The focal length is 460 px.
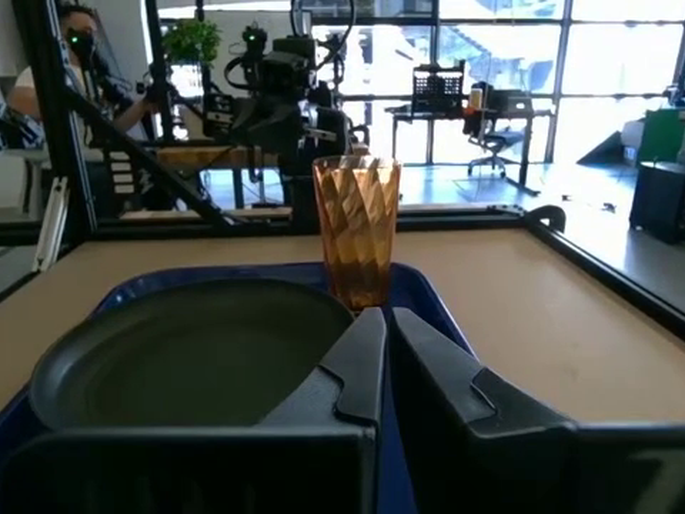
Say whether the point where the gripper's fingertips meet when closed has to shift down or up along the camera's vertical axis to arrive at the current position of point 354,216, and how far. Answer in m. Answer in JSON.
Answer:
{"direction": "up", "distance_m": 0.061}

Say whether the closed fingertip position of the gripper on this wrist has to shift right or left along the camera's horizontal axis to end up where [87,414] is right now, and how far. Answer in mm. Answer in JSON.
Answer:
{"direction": "left", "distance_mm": 203}

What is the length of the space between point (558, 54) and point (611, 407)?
5344mm

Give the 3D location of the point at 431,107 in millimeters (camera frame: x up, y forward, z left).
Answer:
(1467, 4567, -879)

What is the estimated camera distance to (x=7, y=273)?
70.8 cm

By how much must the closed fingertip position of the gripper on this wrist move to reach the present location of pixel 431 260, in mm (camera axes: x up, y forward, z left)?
(14, 578, -120)

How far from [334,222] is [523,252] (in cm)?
36.0

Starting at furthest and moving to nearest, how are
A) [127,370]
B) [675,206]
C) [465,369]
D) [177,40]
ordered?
[675,206]
[177,40]
[127,370]
[465,369]

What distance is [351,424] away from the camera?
59 mm

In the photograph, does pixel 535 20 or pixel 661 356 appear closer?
pixel 661 356

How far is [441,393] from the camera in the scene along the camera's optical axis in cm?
6.9

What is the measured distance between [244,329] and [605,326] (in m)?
0.380

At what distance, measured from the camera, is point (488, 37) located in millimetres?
4692

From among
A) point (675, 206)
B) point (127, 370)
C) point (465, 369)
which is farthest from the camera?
point (675, 206)

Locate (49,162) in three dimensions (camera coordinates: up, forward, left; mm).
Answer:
(150, 740, 465)

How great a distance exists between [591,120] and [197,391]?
569.2 centimetres

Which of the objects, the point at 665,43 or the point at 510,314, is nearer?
the point at 510,314

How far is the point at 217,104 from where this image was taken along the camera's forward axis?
1.928 ft

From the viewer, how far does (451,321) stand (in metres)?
0.456

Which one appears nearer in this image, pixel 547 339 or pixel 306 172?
pixel 547 339

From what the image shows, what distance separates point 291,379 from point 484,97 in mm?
4683

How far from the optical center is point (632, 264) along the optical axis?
321.7 cm

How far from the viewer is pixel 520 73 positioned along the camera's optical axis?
4.828 meters

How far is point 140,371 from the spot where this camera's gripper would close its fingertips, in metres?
0.358

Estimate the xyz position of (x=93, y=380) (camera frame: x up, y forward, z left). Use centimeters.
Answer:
(-10.1, 38.3, 20.4)

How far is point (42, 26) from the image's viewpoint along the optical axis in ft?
2.155

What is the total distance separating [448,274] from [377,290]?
158 mm
